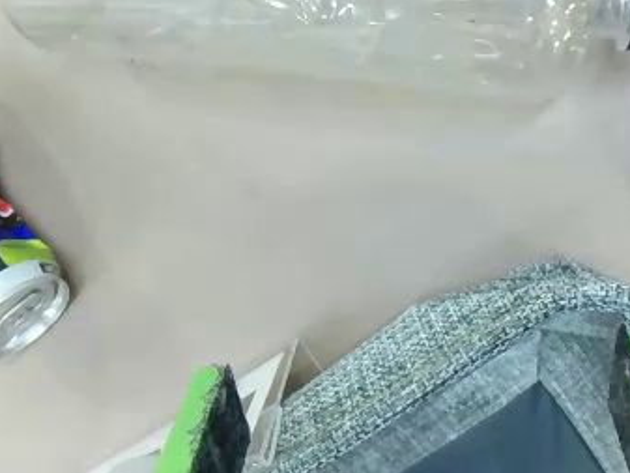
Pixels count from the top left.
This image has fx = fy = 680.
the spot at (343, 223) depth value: 251 millimetres.
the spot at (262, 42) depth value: 205 millimetres.
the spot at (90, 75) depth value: 282 millimetres.
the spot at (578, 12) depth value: 172 millimetres.
